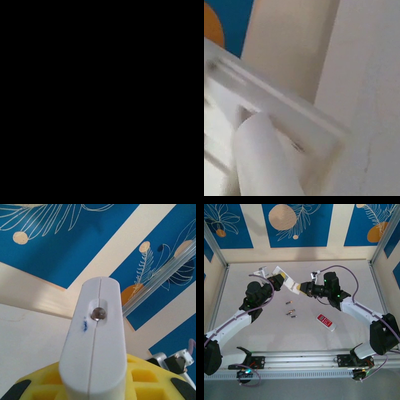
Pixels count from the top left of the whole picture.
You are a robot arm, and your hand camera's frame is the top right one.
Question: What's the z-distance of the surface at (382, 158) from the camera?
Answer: 48.0 cm

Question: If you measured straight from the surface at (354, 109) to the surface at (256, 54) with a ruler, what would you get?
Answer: 23.3 cm

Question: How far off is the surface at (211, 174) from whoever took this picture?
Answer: 10.8 cm

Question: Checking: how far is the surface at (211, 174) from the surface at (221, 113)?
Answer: 2.0 cm

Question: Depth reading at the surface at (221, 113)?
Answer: 9.9 cm

